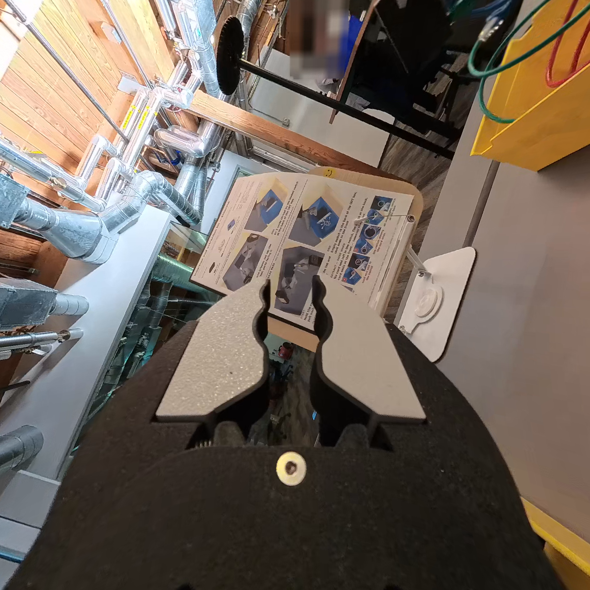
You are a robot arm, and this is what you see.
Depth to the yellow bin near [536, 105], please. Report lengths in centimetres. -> 28.9 centimetres
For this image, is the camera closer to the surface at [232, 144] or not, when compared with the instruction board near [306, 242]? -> No
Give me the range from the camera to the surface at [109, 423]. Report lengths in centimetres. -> 6.0 centimetres
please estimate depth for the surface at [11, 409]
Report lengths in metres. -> 2.439 metres
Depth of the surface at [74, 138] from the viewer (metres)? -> 2.468 metres
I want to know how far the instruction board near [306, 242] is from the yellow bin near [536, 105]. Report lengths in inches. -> 13.3 inches
